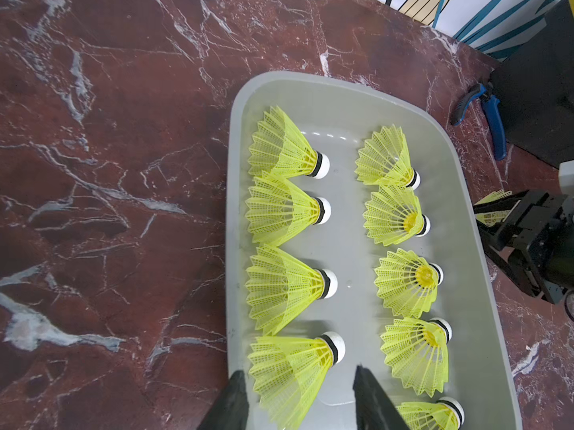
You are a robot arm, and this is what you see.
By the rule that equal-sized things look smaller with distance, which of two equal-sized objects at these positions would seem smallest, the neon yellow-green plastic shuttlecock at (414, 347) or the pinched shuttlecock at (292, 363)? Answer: The neon yellow-green plastic shuttlecock
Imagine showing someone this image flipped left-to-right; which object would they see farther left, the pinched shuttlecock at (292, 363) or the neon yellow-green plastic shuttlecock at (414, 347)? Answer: The neon yellow-green plastic shuttlecock
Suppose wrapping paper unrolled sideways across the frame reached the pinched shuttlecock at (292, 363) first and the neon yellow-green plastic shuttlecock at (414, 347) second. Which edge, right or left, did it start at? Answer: Left
